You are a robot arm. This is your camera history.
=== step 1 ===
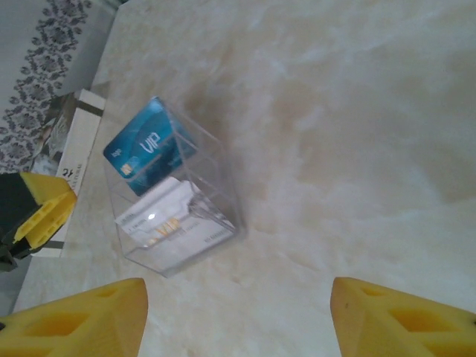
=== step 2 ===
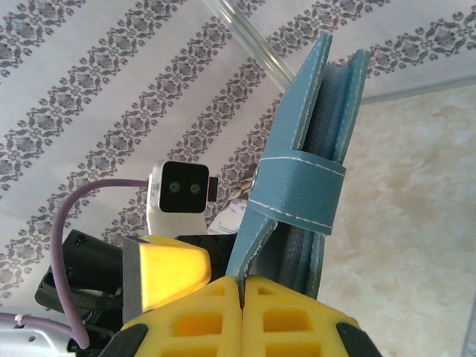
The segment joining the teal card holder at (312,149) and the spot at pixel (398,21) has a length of 557 millimeters.
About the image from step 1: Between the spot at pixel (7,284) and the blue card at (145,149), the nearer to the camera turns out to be the blue card at (145,149).
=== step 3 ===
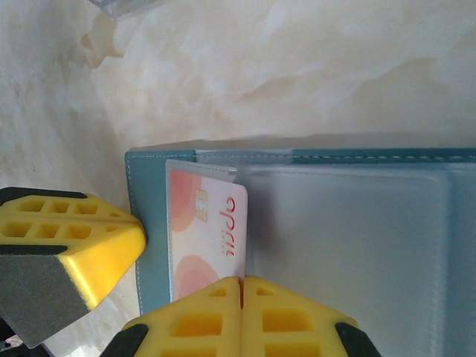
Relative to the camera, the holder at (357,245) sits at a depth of 84 millimeters.
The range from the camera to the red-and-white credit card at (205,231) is 109 millimeters.
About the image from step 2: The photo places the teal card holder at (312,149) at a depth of 94 millimeters.
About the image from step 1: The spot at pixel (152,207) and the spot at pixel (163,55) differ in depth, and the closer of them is the spot at pixel (152,207).
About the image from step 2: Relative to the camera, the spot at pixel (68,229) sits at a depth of 632 millimeters.
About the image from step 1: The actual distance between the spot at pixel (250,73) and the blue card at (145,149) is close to 121 millimeters.
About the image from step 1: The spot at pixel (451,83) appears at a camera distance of 163 millimeters.
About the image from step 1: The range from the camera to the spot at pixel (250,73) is 275 millimeters.
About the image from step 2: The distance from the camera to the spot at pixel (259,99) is 808 millimeters.
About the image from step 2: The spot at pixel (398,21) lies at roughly 508 millimeters from the camera.
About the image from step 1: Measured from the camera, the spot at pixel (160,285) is 286 millimeters away.
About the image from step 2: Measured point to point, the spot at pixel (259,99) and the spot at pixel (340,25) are 281 millimeters apart.
